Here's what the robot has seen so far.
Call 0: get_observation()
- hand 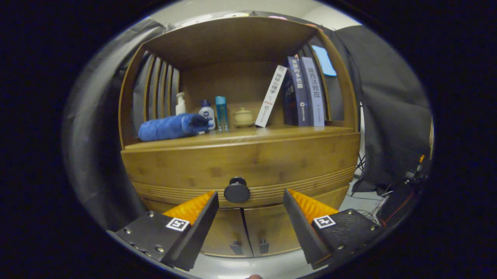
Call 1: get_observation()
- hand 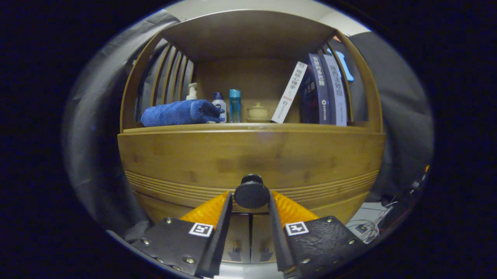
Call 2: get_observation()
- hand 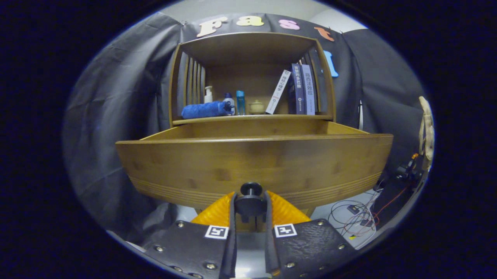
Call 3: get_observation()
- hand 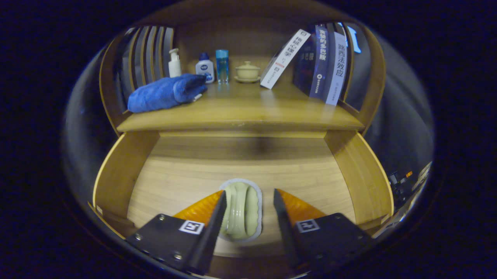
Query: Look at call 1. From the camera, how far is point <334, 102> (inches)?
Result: The depth of point <334, 102> is 9.8 in.
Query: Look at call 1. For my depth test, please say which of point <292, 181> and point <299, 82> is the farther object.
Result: Ranking point <292, 181> and point <299, 82> by depth, the farther comes out as point <299, 82>.
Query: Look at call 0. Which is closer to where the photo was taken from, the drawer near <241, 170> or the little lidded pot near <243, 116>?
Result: Weighing the drawer near <241, 170> against the little lidded pot near <243, 116> for camera distance, the nearer is the drawer.
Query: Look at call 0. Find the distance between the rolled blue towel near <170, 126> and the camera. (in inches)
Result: The scene depth at the rolled blue towel near <170, 126> is 9.5 in.
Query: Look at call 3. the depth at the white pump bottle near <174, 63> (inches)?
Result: Along the camera's viewing axis, the white pump bottle near <174, 63> is 10.5 in out.
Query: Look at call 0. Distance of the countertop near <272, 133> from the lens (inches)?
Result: The countertop near <272, 133> lies at roughly 8.4 in from the camera.
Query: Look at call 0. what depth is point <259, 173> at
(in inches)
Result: In camera coordinates, point <259, 173> has a depth of 8.1 in.
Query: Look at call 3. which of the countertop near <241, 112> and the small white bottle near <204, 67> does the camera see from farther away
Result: Of the countertop near <241, 112> and the small white bottle near <204, 67>, the one with the larger depth is the small white bottle.
